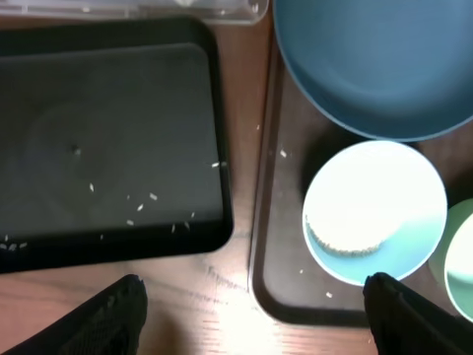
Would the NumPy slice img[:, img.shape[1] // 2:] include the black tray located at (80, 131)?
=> No.
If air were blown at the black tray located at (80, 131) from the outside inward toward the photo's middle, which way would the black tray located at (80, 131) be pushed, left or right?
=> Right.
